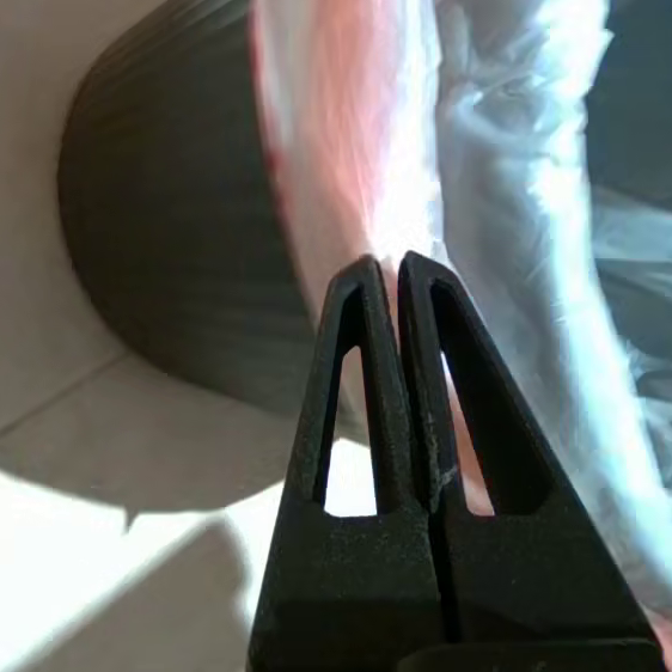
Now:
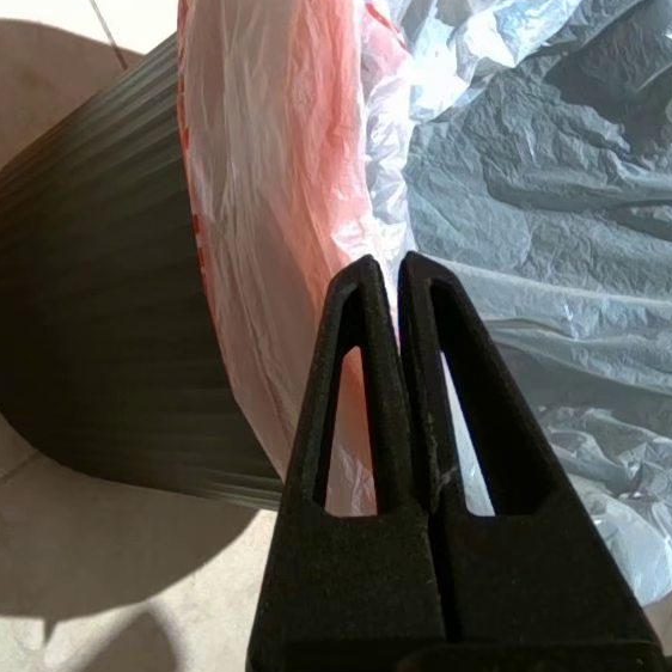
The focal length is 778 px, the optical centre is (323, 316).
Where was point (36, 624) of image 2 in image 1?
[117, 516]
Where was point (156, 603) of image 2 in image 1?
[226, 517]
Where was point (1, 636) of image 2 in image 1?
[82, 526]
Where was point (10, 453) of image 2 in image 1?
[98, 350]
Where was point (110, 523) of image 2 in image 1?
[194, 429]
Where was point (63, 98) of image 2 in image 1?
out of view
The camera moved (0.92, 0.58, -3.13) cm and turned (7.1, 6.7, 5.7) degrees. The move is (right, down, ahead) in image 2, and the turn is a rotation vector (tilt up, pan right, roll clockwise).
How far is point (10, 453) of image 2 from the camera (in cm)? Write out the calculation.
Match in image 1: (98, 350)
Lens distortion: small
Without the rotation = (98, 350) rotated by (-7.1, -6.7, -5.7) degrees = (1, 479)
Shift in y = 479 - 453 = 26 px
Pixels from centre = 479 - 316 = 163 px
Depth = (focal length × move down - pixels from centre × move ahead) / shift = (778 × 0.58 - 163 × (-3.13)) / 26 = (451.24 - (-510.19)) / 26 = 961.43 / 26 = 37.0 cm
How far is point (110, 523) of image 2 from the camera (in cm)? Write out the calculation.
Match in image 1: (194, 429)
Lens distortion: small
Without the rotation = (194, 429) rotated by (-7.1, -6.7, -5.7) degrees = (111, 552)
Shift in y = 552 - 523 = 29 px
Pixels from centre = 552 - 316 = 236 px
Depth = (focal length × move down - pixels from centre × move ahead) / shift = (778 × 0.58 - 236 × (-3.13)) / 29 = (451.24 - (-738.68)) / 29 = 1189.92 / 29 = 41.0 cm
